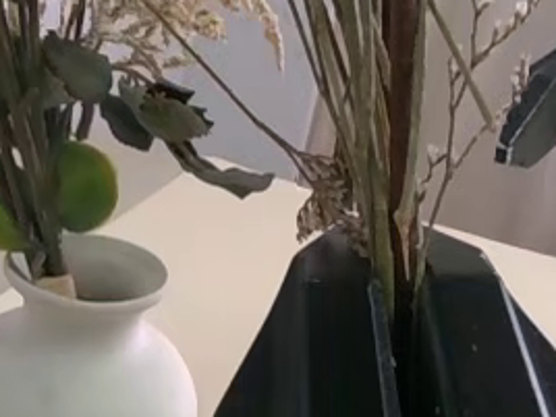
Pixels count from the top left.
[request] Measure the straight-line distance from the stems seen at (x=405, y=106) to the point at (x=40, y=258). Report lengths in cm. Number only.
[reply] 16.6
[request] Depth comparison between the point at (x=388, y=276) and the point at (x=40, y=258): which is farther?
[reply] point at (x=40, y=258)
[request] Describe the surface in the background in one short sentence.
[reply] It is a plain, smooth, cream-coloured surface.
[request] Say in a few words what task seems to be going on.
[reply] Arranging dried flowers, perhaps in a vase
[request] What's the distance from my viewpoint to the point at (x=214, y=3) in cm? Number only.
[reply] 22.3
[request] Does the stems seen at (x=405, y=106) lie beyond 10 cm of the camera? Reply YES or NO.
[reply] NO
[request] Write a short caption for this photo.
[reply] A dark gripper holds a bunch of dried stems beside a white vase of foliage.
